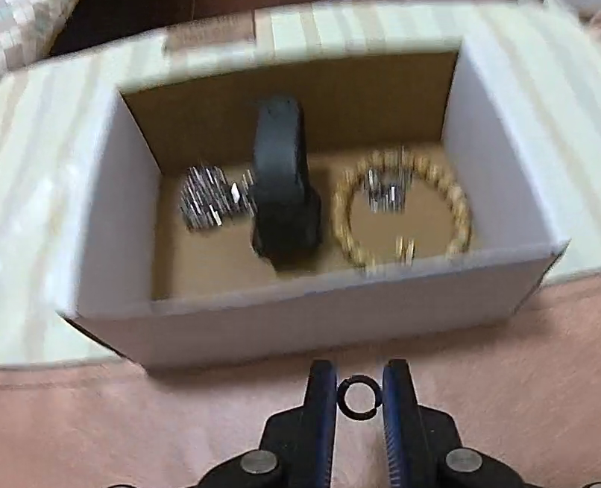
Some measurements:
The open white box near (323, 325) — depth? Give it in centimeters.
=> 17.6 cm
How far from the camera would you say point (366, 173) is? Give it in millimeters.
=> 248 mm
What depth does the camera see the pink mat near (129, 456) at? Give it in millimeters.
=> 189 mm
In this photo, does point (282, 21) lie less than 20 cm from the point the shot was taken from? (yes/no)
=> no
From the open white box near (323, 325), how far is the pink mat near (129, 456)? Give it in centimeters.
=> 11.4 cm
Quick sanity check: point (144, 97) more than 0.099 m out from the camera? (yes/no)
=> yes
